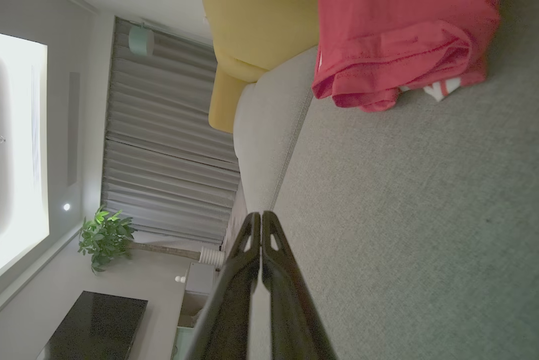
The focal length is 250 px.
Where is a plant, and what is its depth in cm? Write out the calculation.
Pixel: (103, 237)
Endpoints: (93, 218), (121, 257)
Size in pixels = √((121 - 93)² + (257 - 218)²) = 48 px
True size ≈ 62.0 cm
Distance from the camera = focal length × true size / size in pixels = 250 × 62.0 / 48 = 322.9 cm
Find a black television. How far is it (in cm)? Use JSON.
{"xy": [94, 328], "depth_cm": 230.1}
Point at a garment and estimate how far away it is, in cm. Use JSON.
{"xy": [397, 49], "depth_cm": 15.3}
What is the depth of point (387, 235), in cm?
16.8
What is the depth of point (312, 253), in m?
0.255
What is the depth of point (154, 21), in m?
2.638
